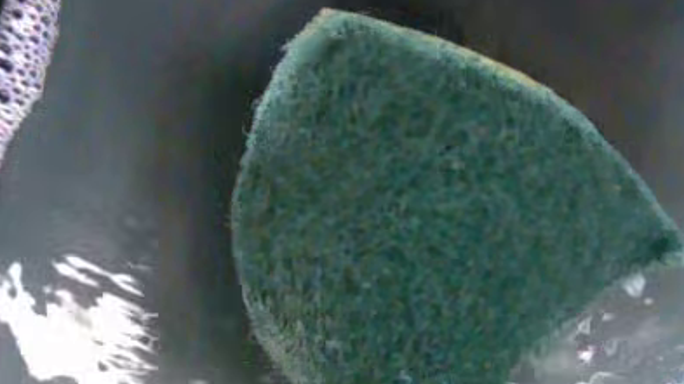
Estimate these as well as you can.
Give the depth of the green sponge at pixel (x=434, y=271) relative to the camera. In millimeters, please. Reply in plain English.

The distance from the camera to the green sponge at pixel (x=434, y=271) is 71 millimetres.

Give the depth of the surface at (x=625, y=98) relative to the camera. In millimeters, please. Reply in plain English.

The distance from the camera to the surface at (x=625, y=98) is 92 millimetres.

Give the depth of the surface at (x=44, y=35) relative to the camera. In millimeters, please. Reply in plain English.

The distance from the camera to the surface at (x=44, y=35) is 89 millimetres.

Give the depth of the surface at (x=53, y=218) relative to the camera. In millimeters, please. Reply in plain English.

The distance from the camera to the surface at (x=53, y=218) is 93 millimetres.

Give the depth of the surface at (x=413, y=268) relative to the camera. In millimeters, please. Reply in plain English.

The distance from the camera to the surface at (x=413, y=268) is 71 millimetres.

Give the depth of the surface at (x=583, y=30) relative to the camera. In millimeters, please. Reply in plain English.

The distance from the camera to the surface at (x=583, y=30) is 90 millimetres.

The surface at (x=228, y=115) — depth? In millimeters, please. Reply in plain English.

The surface at (x=228, y=115) lies at roughly 90 millimetres from the camera.

